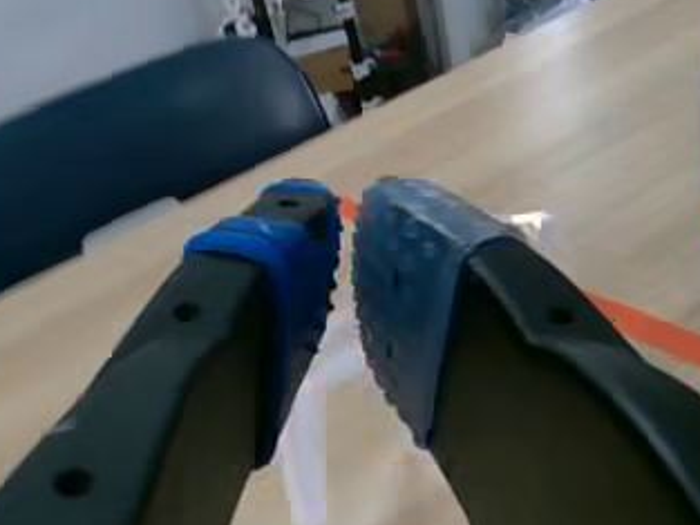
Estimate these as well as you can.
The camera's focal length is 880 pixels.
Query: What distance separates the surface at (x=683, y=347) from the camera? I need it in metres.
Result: It's 0.427 metres away.
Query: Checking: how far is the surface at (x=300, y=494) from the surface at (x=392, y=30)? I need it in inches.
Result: Best guess: 101.5 inches.
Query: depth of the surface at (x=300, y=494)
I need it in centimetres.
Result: I'd estimate 38.6 centimetres.
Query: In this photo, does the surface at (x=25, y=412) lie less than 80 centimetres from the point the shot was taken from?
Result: yes
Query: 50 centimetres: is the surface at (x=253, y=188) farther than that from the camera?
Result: yes
